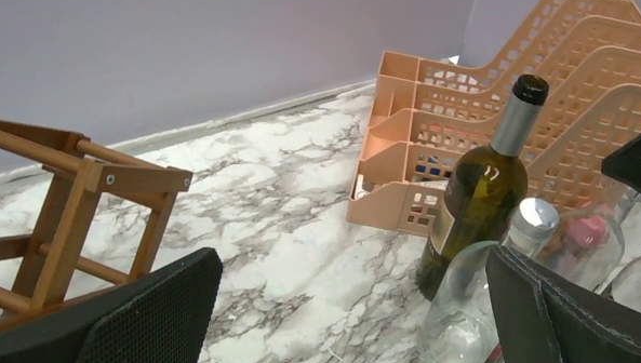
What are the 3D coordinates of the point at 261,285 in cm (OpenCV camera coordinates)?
(-6.8, 12.2, 55.3)

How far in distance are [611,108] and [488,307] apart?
24.0 centimetres

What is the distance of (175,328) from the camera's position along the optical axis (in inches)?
4.66

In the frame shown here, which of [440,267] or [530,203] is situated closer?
[530,203]

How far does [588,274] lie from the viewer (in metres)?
0.555

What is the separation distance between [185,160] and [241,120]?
0.123m

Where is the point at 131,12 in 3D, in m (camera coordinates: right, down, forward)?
(-0.230, -0.208, 0.611)

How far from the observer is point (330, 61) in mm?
833

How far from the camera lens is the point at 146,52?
0.652 meters

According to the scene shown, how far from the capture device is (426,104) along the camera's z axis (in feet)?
2.497

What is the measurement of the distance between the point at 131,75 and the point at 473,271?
51.5cm

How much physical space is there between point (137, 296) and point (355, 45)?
31.10 inches

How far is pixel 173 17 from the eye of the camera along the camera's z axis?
2.102ft

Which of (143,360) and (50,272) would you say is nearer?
(143,360)

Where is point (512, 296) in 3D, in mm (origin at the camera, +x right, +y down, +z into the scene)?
(52, 31, 120)

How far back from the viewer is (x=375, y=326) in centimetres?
52.3

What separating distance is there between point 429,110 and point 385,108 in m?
0.074

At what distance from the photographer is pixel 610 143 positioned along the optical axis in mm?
466

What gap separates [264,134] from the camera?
756mm

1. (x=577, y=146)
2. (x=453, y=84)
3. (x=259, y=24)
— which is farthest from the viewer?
(x=453, y=84)

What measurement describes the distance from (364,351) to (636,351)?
46.4 centimetres

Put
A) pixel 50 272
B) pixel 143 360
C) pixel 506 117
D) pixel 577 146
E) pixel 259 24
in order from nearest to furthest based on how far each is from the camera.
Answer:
1. pixel 143 360
2. pixel 50 272
3. pixel 506 117
4. pixel 577 146
5. pixel 259 24

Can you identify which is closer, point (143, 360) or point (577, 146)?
point (143, 360)
